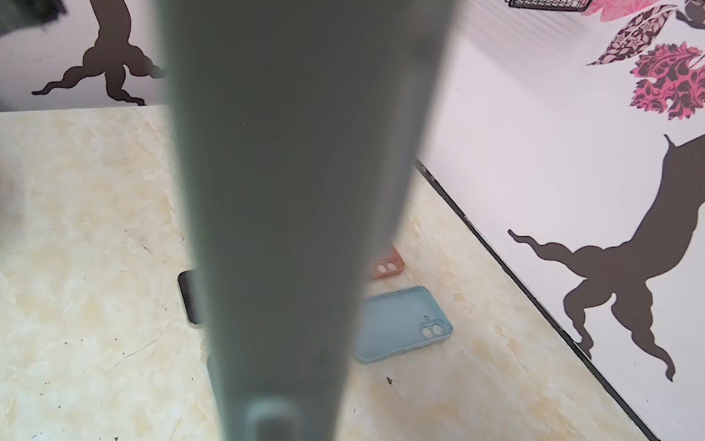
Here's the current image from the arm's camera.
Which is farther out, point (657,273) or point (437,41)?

Point (657,273)

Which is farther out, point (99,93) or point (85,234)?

Point (99,93)

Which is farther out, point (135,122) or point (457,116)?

Point (457,116)

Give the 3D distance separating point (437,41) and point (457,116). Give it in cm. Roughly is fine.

79 cm

